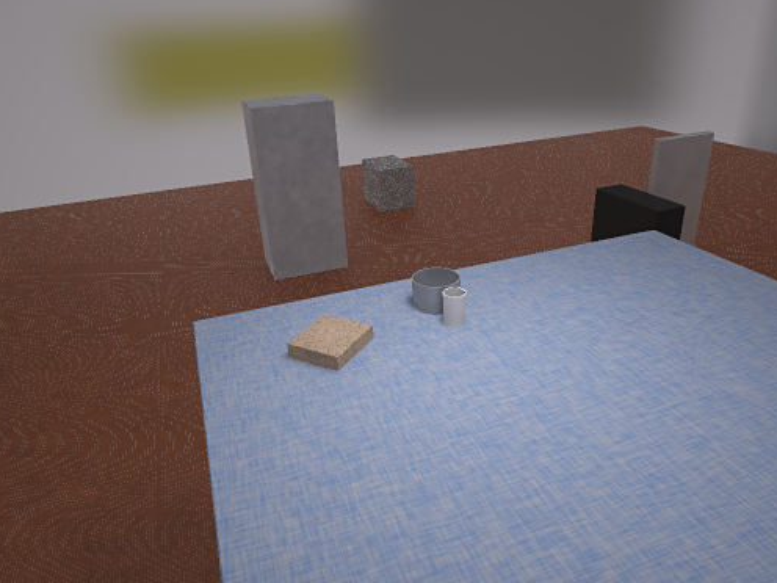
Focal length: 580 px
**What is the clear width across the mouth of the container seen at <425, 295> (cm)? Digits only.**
8.5

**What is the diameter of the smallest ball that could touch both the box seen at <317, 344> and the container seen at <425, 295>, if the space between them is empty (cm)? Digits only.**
12.0

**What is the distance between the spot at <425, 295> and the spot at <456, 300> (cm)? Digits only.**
7.7

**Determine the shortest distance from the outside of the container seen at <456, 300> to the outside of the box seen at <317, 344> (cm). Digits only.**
13.0

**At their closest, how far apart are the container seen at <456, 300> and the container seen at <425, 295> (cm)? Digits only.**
1.4

